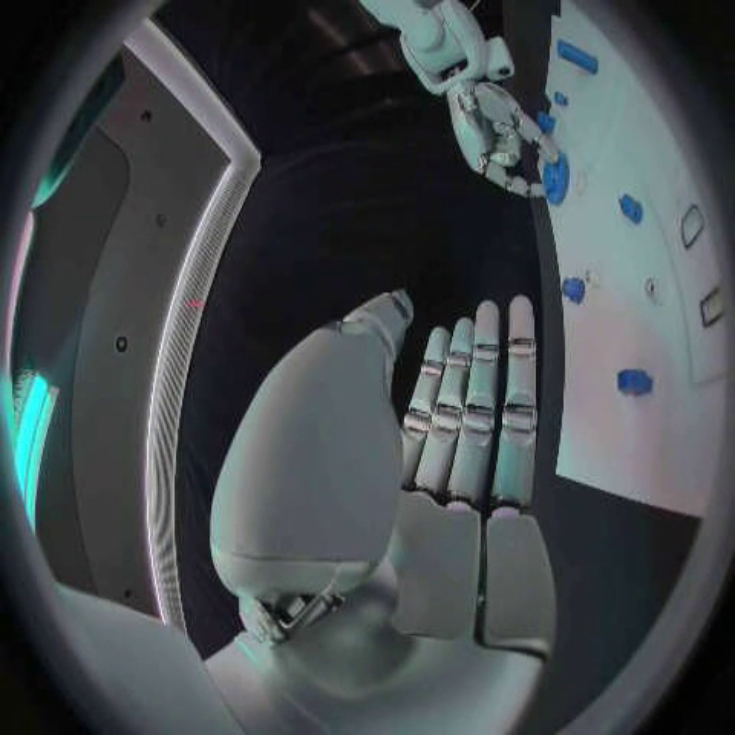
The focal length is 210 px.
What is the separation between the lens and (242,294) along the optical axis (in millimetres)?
828

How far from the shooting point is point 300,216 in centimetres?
82.3

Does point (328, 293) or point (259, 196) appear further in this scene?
point (259, 196)

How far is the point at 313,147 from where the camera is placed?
37.28 inches

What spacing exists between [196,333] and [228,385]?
449mm

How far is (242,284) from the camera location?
0.844m

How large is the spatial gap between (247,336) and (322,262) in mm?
388

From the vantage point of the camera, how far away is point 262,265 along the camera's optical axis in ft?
2.705

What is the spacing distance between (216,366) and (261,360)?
29.7cm

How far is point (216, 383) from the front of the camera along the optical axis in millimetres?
776

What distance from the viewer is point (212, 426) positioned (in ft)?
2.444

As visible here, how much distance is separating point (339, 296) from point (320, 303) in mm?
68

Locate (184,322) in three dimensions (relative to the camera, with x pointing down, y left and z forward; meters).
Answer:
(-0.200, 1.016, 0.861)

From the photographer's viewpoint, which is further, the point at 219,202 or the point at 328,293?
the point at 219,202

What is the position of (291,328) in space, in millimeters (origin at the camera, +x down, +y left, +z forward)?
(-113, 279, 707)

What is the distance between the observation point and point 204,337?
87.0 cm

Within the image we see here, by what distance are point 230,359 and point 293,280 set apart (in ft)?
1.258

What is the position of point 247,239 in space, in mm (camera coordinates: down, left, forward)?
(-549, 655, 920)

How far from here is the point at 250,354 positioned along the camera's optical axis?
73.9cm

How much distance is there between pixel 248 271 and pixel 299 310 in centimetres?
40.4
